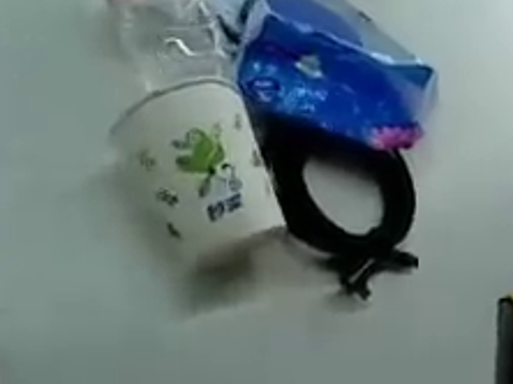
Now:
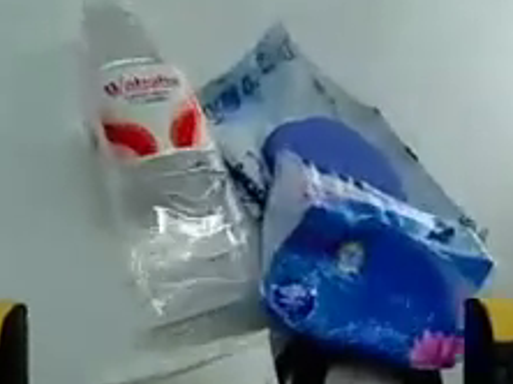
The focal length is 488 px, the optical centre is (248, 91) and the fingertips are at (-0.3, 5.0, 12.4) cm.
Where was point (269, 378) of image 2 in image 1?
[240, 113]
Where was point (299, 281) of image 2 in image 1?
[269, 78]
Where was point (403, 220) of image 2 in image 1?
[356, 49]
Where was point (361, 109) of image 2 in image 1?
out of view
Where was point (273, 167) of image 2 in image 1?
[246, 19]
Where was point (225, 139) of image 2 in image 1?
[208, 0]
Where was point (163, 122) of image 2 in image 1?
out of view
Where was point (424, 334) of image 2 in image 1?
[383, 128]
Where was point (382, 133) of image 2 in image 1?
[338, 3]
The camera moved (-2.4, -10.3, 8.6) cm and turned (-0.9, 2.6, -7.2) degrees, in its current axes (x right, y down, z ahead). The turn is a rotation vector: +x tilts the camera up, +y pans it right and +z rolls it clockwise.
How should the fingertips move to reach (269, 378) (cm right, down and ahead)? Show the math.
Same point in image 1: (240, 113)
Lens distortion: too large to triangulate
Depth ≈ 16.3 cm
Right of the camera ≈ 0.8 cm
Down from the camera ≈ 10.9 cm
From the fingertips = (right, down, depth) − fingertips = (0.8, 10.9, 16.3) − (-0.3, 5.0, 12.4) = (1.1, 5.9, 3.9) cm
If I closed now, would that point be between the fingertips? no
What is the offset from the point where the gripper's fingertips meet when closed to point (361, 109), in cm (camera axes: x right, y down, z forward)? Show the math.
Same point in image 1: out of view, so can't triangulate
Depth ≈ 33.6 cm
Right of the camera = (x − centre x) × depth ÷ focal length = (361 − 248) × 33.6 ÷ 488 = 7.8 cm
Down from the camera = (y − centre y) × depth ÷ focal length = (109 − 91) × 33.6 ÷ 488 = 1.2 cm
From the fingertips = (right, down, depth) − fingertips = (7.8, 1.2, 33.6) − (-0.3, 5.0, 12.4) = (8.1, -3.8, 21.2) cm
If I closed now, would that point be between the fingertips? no
